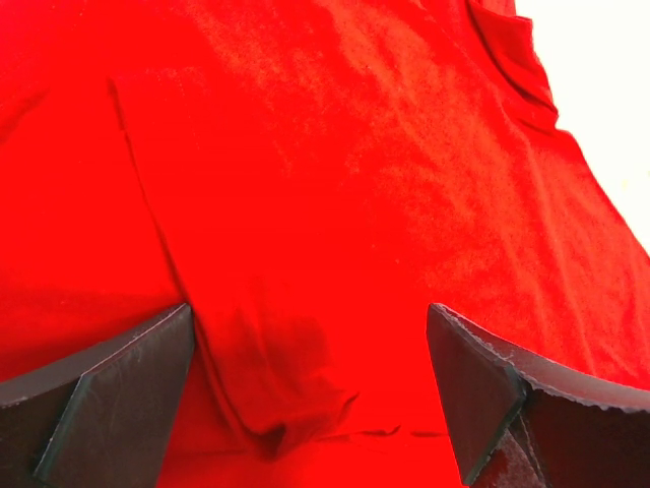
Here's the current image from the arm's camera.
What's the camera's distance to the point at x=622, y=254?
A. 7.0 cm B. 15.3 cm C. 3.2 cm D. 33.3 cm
D. 33.3 cm

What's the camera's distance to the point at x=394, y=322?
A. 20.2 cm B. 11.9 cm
A. 20.2 cm

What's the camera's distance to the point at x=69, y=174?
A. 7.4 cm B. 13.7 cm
B. 13.7 cm

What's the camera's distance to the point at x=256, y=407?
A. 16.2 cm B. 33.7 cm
A. 16.2 cm

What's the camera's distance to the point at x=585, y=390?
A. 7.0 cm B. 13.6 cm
A. 7.0 cm

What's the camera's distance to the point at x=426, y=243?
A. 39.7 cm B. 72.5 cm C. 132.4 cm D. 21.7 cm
D. 21.7 cm

